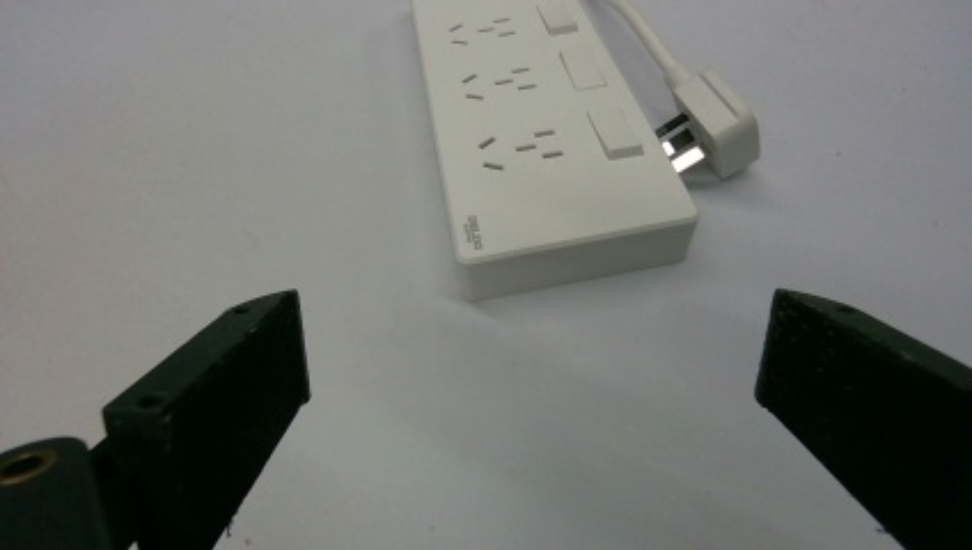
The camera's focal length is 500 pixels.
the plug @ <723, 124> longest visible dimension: 0.042 m
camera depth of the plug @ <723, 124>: 0.184 m
